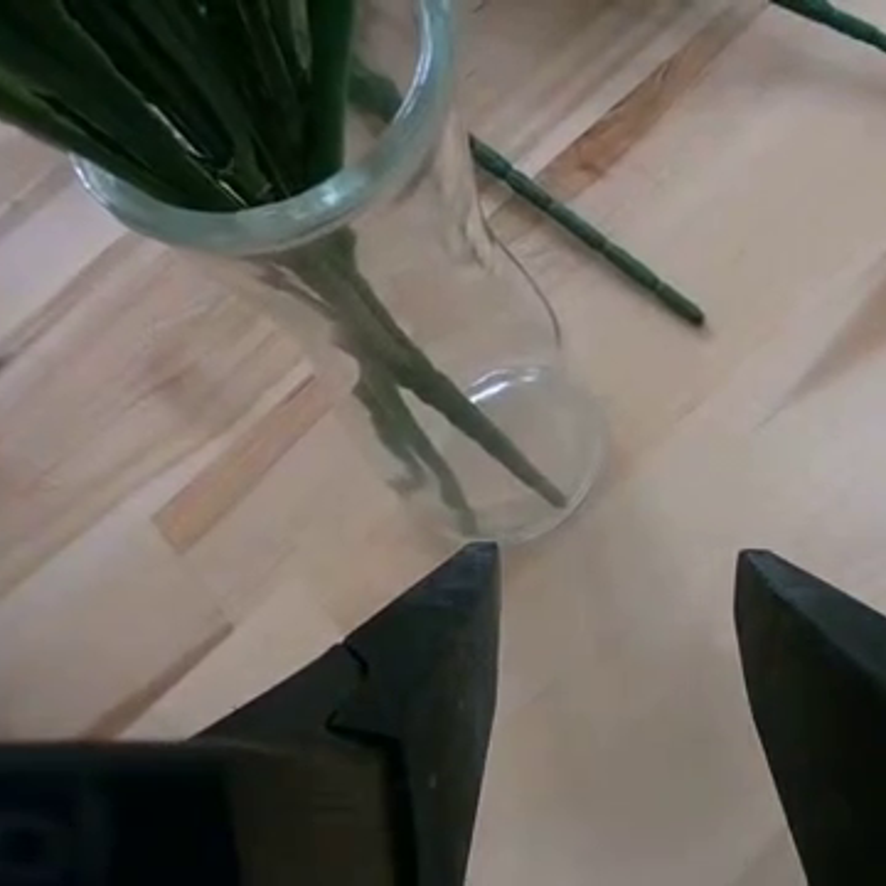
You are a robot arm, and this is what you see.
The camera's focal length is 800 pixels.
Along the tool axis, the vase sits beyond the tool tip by 10.9 centimeters.
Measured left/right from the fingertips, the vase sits 2.6 centimeters left.
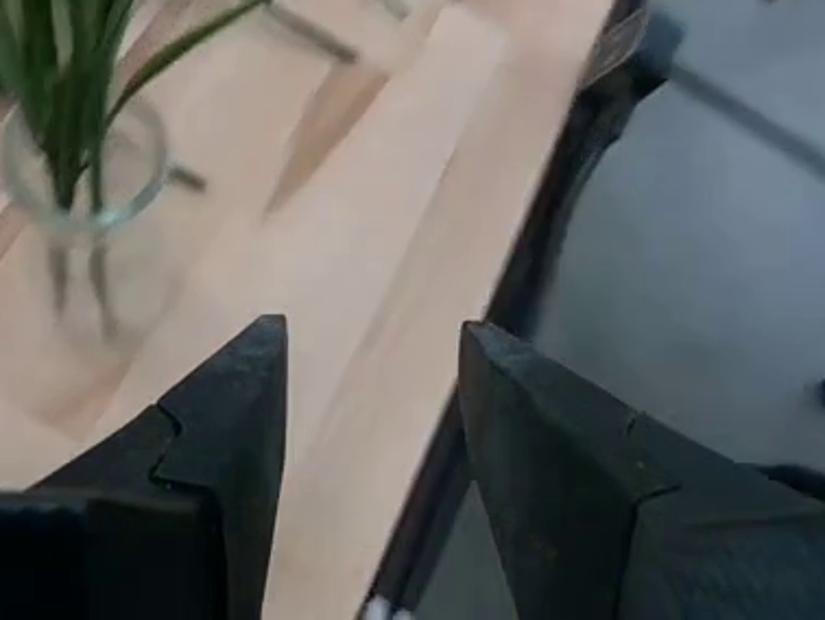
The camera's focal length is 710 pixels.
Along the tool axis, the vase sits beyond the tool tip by 20.8 centimeters.
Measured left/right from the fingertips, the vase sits 11.1 centimeters left.
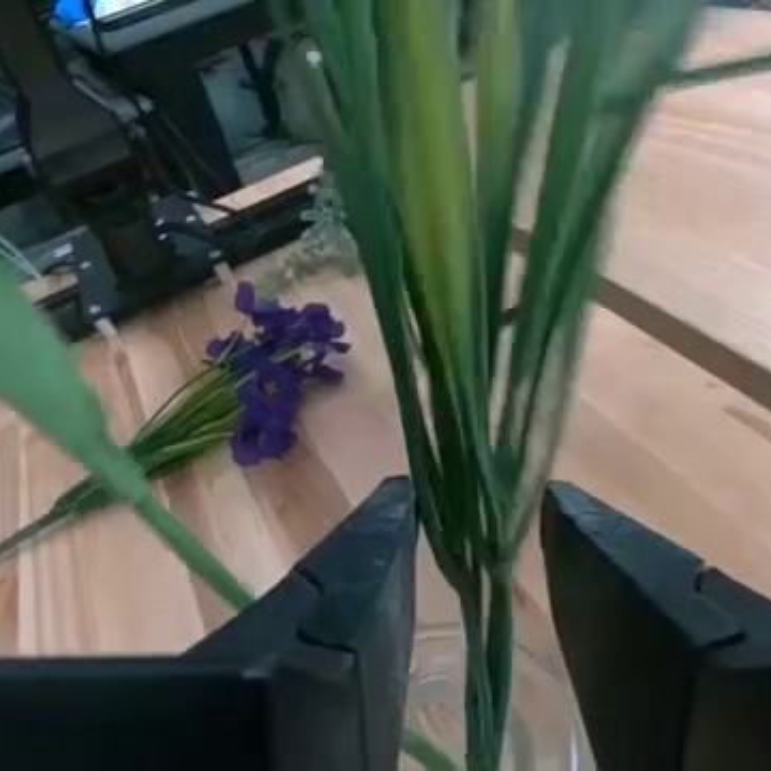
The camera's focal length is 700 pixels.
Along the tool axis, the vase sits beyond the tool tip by 9.1 centimeters.
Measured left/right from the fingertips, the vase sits 3.2 centimeters right.
